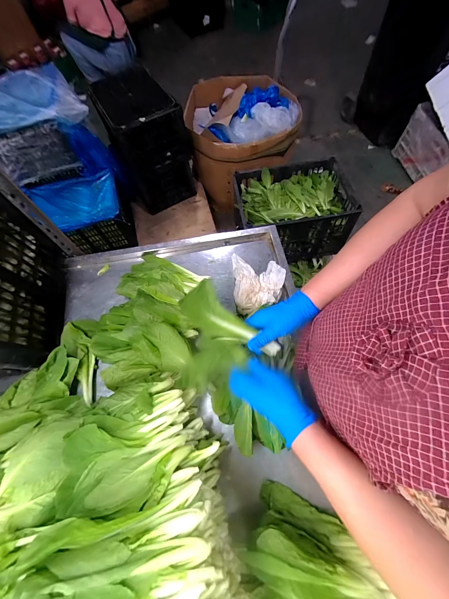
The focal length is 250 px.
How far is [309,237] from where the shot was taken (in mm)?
1044

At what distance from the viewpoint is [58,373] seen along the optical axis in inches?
19.51

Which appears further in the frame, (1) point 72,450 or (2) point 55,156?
(2) point 55,156

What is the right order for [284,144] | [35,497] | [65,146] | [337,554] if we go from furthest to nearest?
[284,144] → [65,146] → [337,554] → [35,497]

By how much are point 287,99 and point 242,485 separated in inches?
61.02

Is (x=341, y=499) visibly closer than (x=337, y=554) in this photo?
Yes

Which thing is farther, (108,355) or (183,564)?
(108,355)

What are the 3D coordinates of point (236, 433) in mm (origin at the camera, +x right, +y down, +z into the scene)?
(22, 249, 458)

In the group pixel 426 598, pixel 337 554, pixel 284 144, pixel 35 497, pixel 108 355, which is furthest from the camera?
pixel 284 144

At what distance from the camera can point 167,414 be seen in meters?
0.421

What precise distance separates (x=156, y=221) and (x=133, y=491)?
1.336m

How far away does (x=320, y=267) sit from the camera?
122.5cm

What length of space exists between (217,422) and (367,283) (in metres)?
0.379

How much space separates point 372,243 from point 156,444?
0.455m

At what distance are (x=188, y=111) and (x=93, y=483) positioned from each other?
161.2 centimetres

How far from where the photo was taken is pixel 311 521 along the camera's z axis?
0.406 meters

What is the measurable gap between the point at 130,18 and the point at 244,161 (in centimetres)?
129.9

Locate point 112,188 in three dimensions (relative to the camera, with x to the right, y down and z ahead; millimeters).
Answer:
(-539, -536, 1194)

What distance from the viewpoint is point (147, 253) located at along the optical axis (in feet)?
2.088

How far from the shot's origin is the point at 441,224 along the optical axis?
0.691 feet

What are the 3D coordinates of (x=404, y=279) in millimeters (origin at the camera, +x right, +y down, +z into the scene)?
(168, -18, 230)

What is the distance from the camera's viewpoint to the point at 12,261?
0.474 meters

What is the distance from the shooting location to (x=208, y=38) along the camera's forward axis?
1.653m
